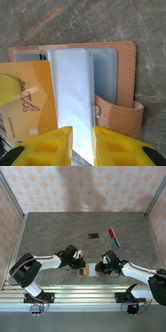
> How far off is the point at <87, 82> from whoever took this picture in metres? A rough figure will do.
0.09 metres
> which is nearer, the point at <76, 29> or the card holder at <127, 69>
the card holder at <127, 69>
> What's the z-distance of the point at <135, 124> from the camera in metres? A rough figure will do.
0.09 metres
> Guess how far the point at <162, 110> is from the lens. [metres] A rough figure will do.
0.09 metres
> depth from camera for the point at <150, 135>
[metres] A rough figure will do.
0.10 metres
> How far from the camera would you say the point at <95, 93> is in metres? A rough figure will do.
0.11 metres
